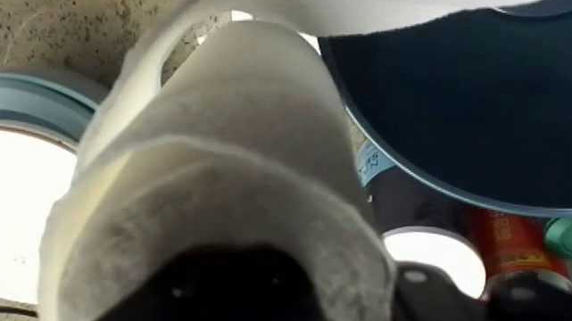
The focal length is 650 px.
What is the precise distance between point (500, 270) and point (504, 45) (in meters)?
0.16

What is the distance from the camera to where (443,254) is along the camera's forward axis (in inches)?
17.69

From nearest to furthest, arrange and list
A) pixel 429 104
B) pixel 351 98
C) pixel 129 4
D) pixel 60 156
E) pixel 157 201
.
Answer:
1. pixel 157 201
2. pixel 351 98
3. pixel 60 156
4. pixel 429 104
5. pixel 129 4

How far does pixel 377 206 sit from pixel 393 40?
11.7 cm

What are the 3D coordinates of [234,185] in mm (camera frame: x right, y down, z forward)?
(-10, 5, 123)

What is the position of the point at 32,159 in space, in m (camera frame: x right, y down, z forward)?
(-0.170, -0.001, 0.423)

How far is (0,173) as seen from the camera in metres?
0.43

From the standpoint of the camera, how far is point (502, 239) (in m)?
0.48

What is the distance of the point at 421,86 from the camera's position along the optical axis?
45.7 centimetres

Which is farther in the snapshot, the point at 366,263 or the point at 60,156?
the point at 60,156

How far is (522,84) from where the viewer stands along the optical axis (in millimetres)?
481

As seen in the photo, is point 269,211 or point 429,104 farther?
point 429,104

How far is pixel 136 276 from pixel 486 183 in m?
0.34

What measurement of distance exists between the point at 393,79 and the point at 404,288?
323 mm

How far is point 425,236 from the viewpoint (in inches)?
17.53

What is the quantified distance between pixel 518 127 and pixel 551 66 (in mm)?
51

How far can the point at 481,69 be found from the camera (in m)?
0.48

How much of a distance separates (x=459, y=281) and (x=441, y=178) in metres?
0.08

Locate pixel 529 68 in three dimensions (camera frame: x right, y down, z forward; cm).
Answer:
(16.7, -6.3, 48.3)

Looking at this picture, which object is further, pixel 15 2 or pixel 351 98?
pixel 15 2

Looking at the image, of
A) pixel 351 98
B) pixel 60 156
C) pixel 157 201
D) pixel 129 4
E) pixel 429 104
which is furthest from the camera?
pixel 129 4

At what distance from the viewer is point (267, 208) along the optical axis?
12.4 cm

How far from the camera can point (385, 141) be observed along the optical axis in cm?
40.9
